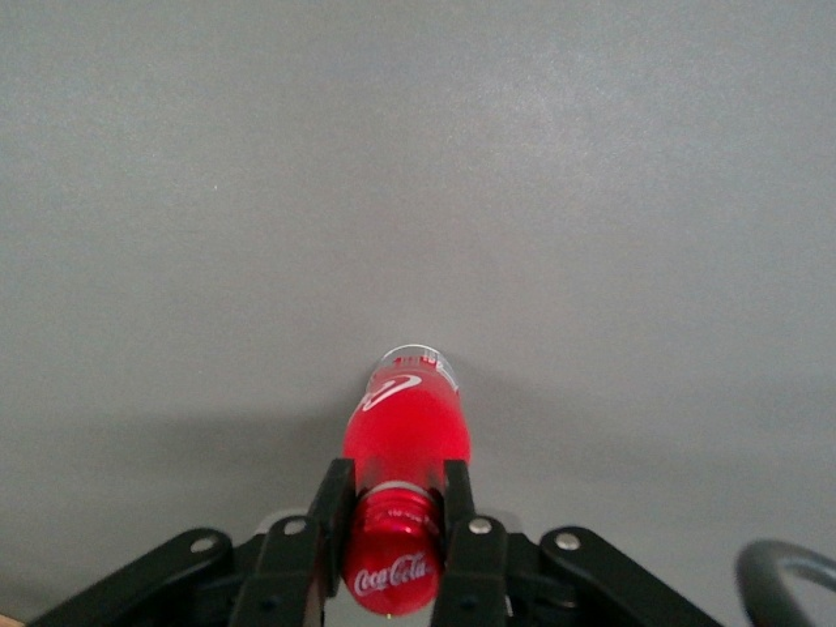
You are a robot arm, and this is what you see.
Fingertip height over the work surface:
6.1 in
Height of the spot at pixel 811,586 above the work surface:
0.0 in
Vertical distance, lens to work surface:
12.0 in
